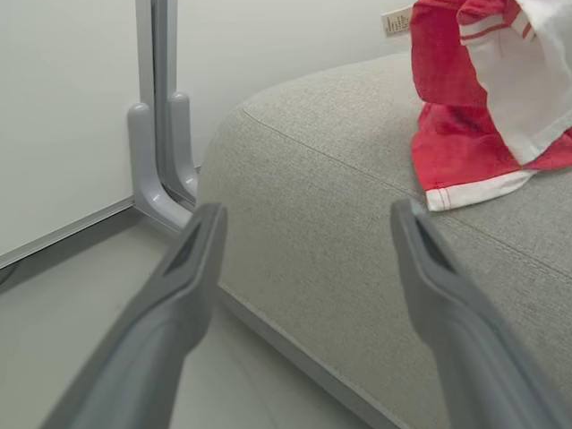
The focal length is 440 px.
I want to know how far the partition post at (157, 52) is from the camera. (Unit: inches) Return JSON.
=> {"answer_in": 26.3}
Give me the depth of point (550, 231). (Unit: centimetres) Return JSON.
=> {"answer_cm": 31.8}
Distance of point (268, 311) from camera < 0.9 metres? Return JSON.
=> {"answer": true}
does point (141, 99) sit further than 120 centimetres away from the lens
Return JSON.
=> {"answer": false}
